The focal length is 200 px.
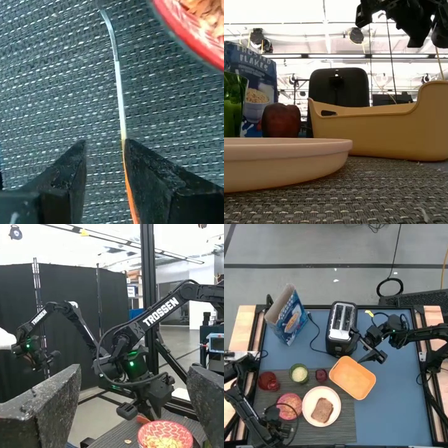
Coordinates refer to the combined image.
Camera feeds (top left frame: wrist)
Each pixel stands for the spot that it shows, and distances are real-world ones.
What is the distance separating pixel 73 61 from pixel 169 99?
0.063 metres

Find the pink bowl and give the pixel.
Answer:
[222, 40]

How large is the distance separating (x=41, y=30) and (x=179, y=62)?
87 millimetres

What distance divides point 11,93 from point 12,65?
20 millimetres

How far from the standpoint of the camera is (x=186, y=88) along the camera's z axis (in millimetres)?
122

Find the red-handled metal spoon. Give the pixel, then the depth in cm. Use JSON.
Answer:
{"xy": [118, 93], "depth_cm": 12.7}

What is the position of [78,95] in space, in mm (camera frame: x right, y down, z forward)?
(-22, -11, 131)

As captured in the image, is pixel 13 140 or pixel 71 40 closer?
pixel 71 40

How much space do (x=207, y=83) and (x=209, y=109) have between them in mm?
15

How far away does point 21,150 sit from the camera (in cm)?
14.6

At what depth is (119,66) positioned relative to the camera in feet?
0.407

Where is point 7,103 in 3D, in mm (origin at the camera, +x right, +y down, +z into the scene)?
(-77, -6, 140)

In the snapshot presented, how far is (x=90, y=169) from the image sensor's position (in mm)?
142

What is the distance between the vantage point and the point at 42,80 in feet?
0.434

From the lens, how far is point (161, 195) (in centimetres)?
6.8

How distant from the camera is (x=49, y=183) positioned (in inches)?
2.33

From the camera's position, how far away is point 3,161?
0.492 ft
